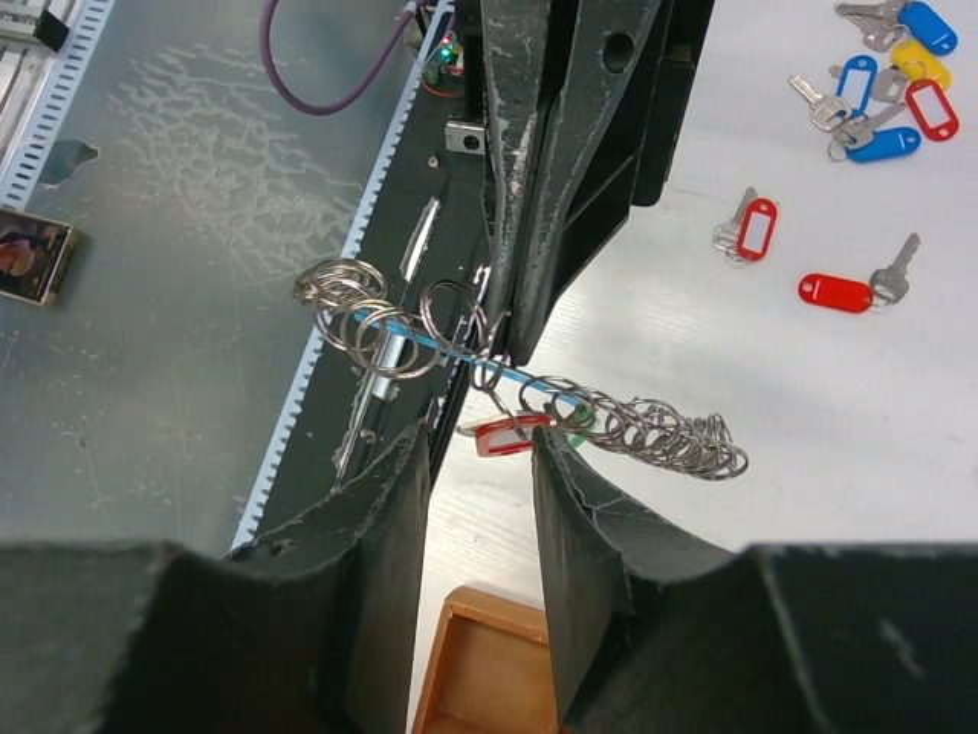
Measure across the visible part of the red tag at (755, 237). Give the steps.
Physical size ≈ 4.8 cm
Edge pixels: (749, 259), (766, 198)
Size in pixels = √((766 − 749)² + (259 − 198)²) = 63 px
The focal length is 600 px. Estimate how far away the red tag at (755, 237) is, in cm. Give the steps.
Distance = focal length × physical size / size in pixels = 600 × 4.8 / 63 = 45.7 cm
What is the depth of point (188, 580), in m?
0.034
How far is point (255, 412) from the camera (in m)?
0.488
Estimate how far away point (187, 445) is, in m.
0.495
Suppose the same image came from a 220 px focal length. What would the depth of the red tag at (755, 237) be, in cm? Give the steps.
Distance = focal length × physical size / size in pixels = 220 × 4.8 / 63 = 16.8 cm
